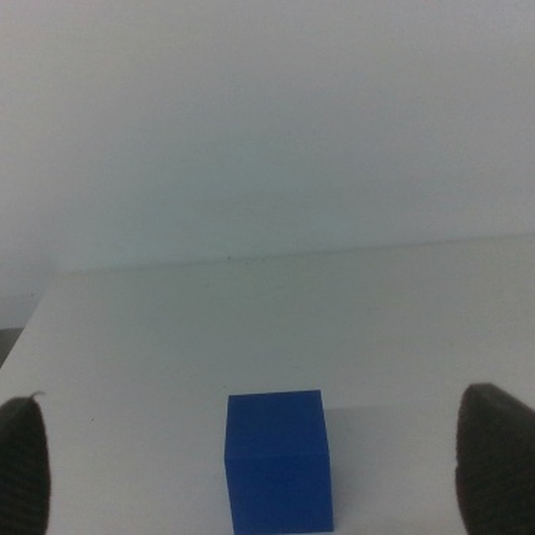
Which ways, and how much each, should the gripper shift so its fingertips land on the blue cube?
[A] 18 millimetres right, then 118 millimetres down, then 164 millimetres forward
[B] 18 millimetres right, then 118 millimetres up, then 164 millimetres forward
A
